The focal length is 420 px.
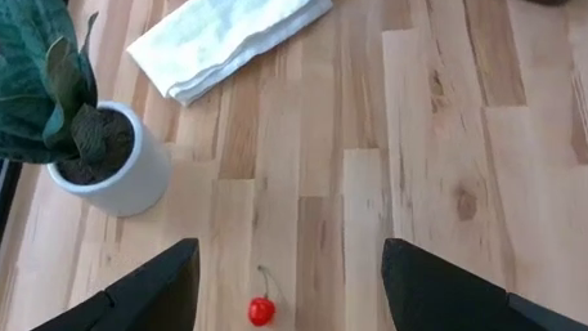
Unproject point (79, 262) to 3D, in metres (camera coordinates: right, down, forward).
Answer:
(-0.220, 0.099, 0.405)

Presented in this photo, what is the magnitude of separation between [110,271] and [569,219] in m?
0.429

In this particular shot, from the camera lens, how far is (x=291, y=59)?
0.480m

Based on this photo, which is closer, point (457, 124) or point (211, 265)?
point (211, 265)

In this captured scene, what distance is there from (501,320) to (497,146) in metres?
0.384

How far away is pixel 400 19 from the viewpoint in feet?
1.595

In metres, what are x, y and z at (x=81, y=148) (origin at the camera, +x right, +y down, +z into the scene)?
(-0.171, -0.014, 0.323)

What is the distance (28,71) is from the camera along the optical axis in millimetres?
298

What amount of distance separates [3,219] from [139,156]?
0.203 m

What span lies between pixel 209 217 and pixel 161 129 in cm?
12.1

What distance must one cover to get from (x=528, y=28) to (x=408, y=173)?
0.686 feet

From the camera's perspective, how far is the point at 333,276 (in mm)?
376

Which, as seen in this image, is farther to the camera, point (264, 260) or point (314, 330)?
point (264, 260)

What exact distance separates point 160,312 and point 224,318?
1.056 ft

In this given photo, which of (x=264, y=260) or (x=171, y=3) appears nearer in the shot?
(x=264, y=260)

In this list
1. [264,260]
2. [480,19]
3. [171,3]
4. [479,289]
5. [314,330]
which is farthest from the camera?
[171,3]

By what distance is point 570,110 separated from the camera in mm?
421

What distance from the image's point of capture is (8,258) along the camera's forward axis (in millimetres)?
413

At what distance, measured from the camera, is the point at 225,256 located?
0.393m

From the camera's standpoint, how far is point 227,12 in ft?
1.643

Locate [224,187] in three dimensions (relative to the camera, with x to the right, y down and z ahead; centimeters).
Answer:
(-7.2, 2.3, 42.3)

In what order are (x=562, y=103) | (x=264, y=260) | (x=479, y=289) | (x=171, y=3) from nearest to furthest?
(x=479, y=289)
(x=264, y=260)
(x=562, y=103)
(x=171, y=3)

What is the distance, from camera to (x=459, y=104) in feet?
1.426
